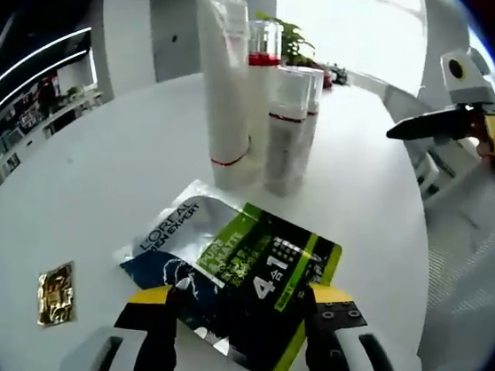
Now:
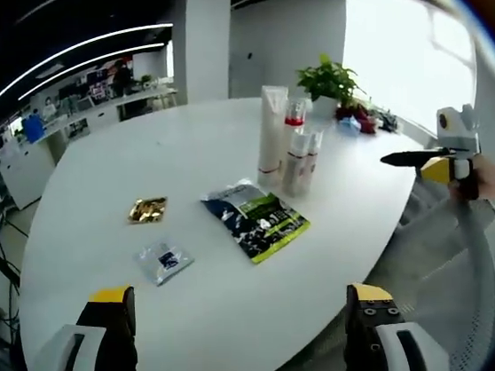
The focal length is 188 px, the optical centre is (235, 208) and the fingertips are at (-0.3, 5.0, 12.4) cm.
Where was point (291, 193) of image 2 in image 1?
[283, 191]
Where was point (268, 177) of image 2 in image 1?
[232, 171]
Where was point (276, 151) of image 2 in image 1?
[240, 118]
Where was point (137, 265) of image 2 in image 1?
out of view
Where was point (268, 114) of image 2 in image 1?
[217, 47]
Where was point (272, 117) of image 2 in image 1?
[226, 50]
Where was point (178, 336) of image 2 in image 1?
out of view
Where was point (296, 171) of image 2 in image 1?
[293, 149]
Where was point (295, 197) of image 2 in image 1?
[288, 196]
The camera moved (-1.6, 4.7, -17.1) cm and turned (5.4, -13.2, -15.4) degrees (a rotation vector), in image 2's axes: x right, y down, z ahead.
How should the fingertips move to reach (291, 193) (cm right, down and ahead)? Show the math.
In image 1: (283, 191)
Lens distortion: small
With the camera's turn undone = (283, 191) rotated by (-5.4, 13.2, 15.4) degrees = (333, 229)
Shift in x = 333 - 291 = 42 px
Pixels from centre = 333 - 235 = 98 px
Depth = (focal length × move right - pixels from centre × move ahead) / shift = (188 × (-1.6) - 98 × (-17.1)) / 42 = (-300.8 - (-1675.8)) / 42 = 1375 / 42 = 32.7 cm
Right of the camera ≈ 10.1 cm
Down from the camera ≈ -2.7 cm
From the fingertips = (right, down, depth) - fingertips = (10.1, -2.7, 32.7) - (-0.3, 5.0, 12.4) = (10.4, -7.7, 20.3) cm
Would the fingertips close on that exact spot? no
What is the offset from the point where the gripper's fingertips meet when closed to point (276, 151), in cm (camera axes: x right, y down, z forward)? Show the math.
In image 1: (240, 118)
Lens distortion: small
With the camera's turn undone = (240, 118) rotated by (-5.4, 13.2, 15.4) degrees = (305, 145)
Shift in x = 305 - 276 = 29 px
Pixels from centre = 305 - 235 = 70 px
Depth = (focal length × move right - pixels from centre × move ahead) / shift = (188 × (-1.6) - 70 × (-17.1)) / 29 = (-300.8 - (-1197)) / 29 = 896.2 / 29 = 30.9 cm
Right of the camera ≈ 7.1 cm
Down from the camera ≈ -9.8 cm
From the fingertips = (right, down, depth) - fingertips = (7.1, -9.8, 30.9) - (-0.3, 5.0, 12.4) = (7.4, -14.8, 18.5) cm
Would the fingertips close on that exact spot? no
